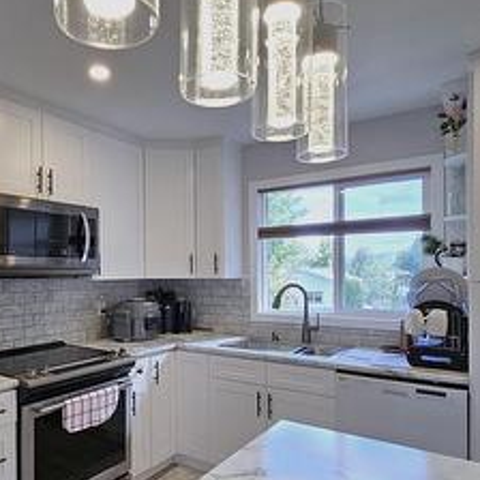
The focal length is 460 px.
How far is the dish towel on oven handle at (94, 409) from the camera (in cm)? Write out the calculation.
Endpoints: (61, 420), (119, 401)
Physical size ~ 32.9 cm
Size in the image = sqrt((119 - 61)**2 + (420 - 401)**2) = 61 px
Depth = focal length * physical size / size in the image = 460 * 32.9 / 61 = 248.1 cm
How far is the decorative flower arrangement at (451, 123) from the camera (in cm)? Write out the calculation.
Endpoints: (452, 92), (452, 152)
Physical size ~ 31.2 cm
Size in the image = 152 - 92 = 60 px
Depth = focal length * physical size / size in the image = 460 * 31.2 / 60 = 239.2 cm
